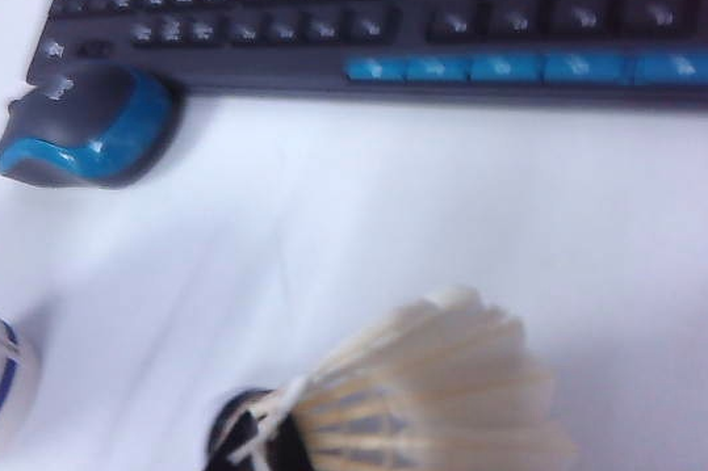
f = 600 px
Can you estimate how wide the blue-grey mouse actually is? A rough figure will do. Don't use digits.
Answer:
Fifty millimetres
Can u tell how long the blue-grey mouse is
A rough figure will do. Don't use digits.
Answer:
Seventy-three millimetres
what is distance of the badminton to the camera
A rough figure will do. Don't use digits.
Answer:
One hundred twenty-nine millimetres
Please determine how far apart the blue-grey mouse at (x=89, y=127) and the badminton at (x=438, y=407) are. A rough figure will do. Don't use digits.
Answer:
One hundred seventy-six millimetres
